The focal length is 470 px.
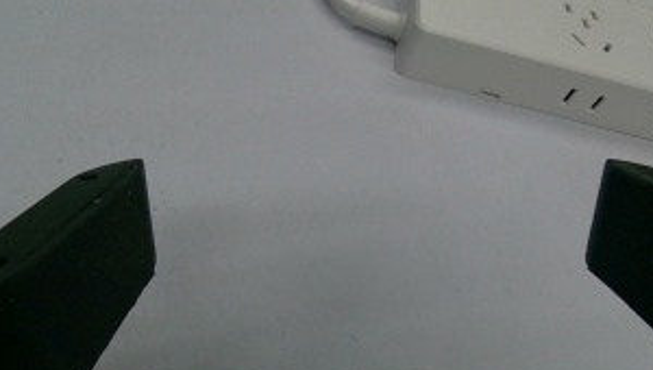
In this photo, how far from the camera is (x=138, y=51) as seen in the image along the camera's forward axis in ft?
0.566

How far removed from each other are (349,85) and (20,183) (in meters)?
0.114

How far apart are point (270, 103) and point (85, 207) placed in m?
0.103

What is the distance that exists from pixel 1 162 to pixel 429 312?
13.1 centimetres

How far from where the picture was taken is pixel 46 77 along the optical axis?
158 mm

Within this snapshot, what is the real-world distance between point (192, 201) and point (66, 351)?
0.077 metres

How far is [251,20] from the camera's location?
0.640 ft

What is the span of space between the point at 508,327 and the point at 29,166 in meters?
0.148

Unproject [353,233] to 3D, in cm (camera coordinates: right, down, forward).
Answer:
(0.9, 1.5, 14.7)

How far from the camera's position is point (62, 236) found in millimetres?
68

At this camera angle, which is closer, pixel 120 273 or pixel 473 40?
pixel 120 273

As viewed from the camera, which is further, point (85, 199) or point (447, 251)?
point (447, 251)

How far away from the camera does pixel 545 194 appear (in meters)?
0.172

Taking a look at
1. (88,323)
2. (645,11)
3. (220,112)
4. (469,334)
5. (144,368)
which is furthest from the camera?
(645,11)

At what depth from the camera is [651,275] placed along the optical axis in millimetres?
81

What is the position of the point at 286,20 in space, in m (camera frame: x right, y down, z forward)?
(-0.017, -0.070, 0.200)

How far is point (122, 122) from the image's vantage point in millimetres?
154

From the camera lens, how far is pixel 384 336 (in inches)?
5.16

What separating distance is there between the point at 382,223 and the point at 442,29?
0.265 ft

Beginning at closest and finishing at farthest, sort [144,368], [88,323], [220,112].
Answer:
[88,323] → [144,368] → [220,112]

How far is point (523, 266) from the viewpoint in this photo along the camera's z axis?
0.153 metres

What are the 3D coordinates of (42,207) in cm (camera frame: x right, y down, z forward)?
(-4.4, 0.4, 7.4)

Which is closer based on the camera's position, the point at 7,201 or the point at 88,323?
the point at 88,323
